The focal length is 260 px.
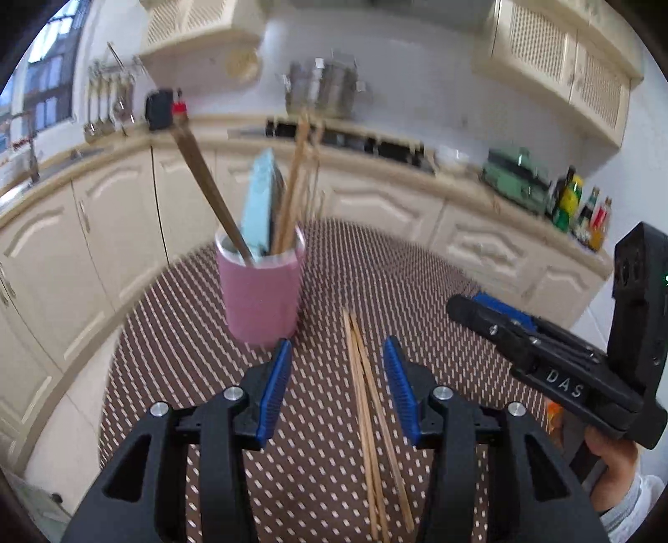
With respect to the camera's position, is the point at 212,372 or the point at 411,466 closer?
the point at 411,466

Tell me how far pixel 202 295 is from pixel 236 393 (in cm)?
26.5

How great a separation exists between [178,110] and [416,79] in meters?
1.337

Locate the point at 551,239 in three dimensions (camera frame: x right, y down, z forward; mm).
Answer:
(739, -136, 648)

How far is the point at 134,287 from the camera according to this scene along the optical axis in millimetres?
981

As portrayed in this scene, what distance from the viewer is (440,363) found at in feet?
0.951

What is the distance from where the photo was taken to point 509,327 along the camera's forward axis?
0.410ft

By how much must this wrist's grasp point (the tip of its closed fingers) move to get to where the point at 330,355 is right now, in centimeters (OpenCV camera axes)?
(-0.6, 4.9, 14.4)

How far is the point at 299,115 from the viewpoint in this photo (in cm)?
84.0

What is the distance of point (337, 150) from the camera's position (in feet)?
2.428

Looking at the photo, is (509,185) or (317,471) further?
(509,185)

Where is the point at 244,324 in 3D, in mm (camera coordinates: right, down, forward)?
(-96, 48, 257)

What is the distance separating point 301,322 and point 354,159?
22.78 inches

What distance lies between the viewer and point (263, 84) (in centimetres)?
105.6

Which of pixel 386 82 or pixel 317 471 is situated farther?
pixel 386 82

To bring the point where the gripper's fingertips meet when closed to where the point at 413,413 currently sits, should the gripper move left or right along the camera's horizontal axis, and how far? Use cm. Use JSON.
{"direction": "right", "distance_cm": 2.6}

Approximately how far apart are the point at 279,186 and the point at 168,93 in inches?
50.03

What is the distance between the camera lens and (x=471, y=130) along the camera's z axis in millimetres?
948

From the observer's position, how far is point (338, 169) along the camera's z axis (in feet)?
2.421

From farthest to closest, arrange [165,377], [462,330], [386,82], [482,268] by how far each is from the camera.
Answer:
[386,82]
[482,268]
[462,330]
[165,377]

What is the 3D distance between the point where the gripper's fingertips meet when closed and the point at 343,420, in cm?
12.9

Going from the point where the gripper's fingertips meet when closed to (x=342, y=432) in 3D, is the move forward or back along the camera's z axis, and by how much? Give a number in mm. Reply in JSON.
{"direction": "forward", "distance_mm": 76}

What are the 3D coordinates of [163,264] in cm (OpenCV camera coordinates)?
(-94.5, -8.2, 117.6)

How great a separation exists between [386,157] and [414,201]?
0.639 ft

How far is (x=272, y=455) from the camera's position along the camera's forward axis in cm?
17.9

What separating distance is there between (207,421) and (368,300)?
30.3cm

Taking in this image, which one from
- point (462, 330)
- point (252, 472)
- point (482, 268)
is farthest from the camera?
point (482, 268)
